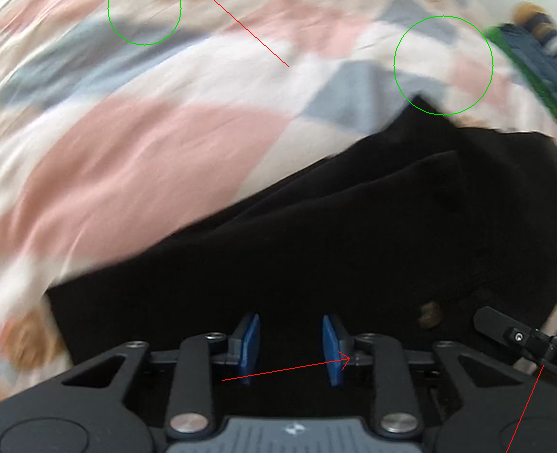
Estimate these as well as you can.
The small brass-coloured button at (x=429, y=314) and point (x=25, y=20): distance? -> About 17.7 inches.
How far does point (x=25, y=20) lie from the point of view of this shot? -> About 10.0 inches.
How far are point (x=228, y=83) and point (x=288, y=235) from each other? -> About 5.8 inches.
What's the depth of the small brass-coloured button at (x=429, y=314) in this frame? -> About 8.2 inches.
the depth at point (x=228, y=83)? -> About 10.4 inches.
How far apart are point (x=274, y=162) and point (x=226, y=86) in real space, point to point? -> About 3.3 inches.
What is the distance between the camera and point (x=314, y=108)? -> About 10.8 inches.
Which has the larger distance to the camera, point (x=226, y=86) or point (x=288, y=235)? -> Point (x=226, y=86).
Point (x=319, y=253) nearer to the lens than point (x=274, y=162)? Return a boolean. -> True
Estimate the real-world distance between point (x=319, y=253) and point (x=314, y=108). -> About 5.5 inches.
